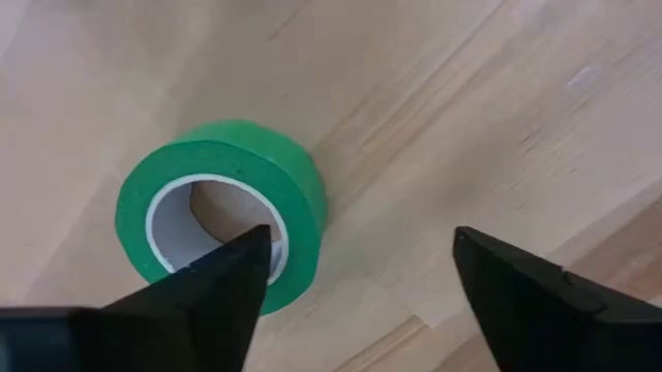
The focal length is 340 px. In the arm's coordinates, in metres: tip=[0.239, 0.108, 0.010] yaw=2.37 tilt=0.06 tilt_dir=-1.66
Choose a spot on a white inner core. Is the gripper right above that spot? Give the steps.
White inner core: pixel (276, 259)
Going straight down, the gripper lands at: (362, 233)
Offset right in the picture: about -0.027 m
Offset up in the picture: about 0.002 m
Picture right, in the arm's axes = (cos(yaw), sin(yaw)) = (cos(2.37), sin(2.37)) = (-0.717, 0.697)
Picture up, in the arm's axes = (-sin(yaw), cos(yaw)) = (-0.697, -0.717)
Move = offset right * picture right + offset up * picture up = -0.027 * (-0.717, 0.697) + 0.002 * (-0.697, -0.717) = (0.018, -0.020) m
New position = tip + move = (0.239, 0.108) + (0.018, -0.020) = (0.257, 0.088) m
Distance to move = sqrt(0.018^2 + (-0.020)^2) = 0.027 m
Lined up (within 0.02 m)? 0.027 >= 0.02, so no
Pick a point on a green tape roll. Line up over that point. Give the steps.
Green tape roll: pixel (222, 211)
Going straight down, the gripper lands at: (362, 233)
Offset right in the picture: about -0.050 m
Offset up in the picture: about 0.008 m
Picture right, in the arm's axes = (cos(yaw), sin(yaw)) = (cos(2.37), sin(2.37)) = (-0.717, 0.697)
Picture up, in the arm's axes = (-sin(yaw), cos(yaw)) = (-0.697, -0.717)
Move = offset right * picture right + offset up * picture up = -0.050 * (-0.717, 0.697) + 0.008 * (-0.697, -0.717) = (0.030, -0.041) m
New position = tip + move = (0.239, 0.108) + (0.030, -0.041) = (0.269, 0.067) m
Distance to move = sqrt(0.030^2 + (-0.041)^2) = 0.051 m
Lined up to begin with (within 0.02 m)? 0.051 >= 0.02, so no
